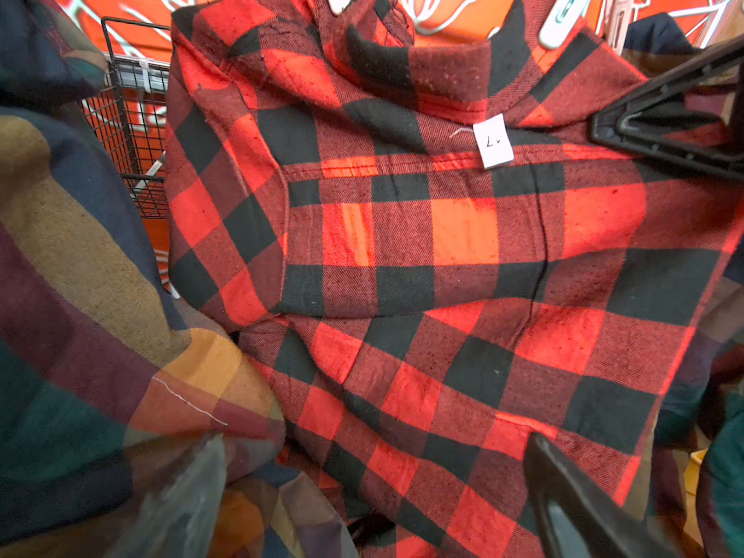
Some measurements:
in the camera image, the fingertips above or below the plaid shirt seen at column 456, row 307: Below.
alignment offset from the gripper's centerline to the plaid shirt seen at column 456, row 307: Right 61 millimeters; down 43 millimeters.
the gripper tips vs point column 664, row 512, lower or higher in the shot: Higher.
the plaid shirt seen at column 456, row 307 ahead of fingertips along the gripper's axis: 138 millimeters.
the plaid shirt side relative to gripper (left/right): Right.
